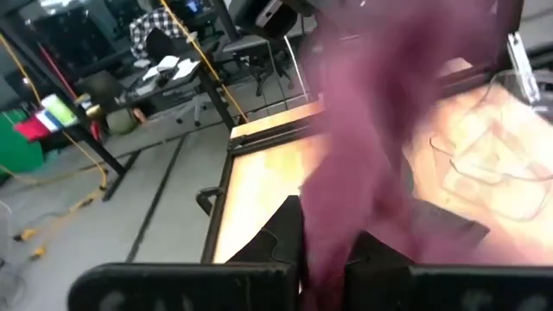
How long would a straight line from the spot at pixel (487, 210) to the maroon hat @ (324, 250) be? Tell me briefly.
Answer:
About 1.7 feet, straight-line.
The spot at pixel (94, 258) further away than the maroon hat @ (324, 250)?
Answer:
Yes
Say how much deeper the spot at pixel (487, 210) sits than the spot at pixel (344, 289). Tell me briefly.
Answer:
Estimated 1.3 feet.
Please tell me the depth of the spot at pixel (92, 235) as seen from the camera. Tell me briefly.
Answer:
I'd estimate 8.9 feet.
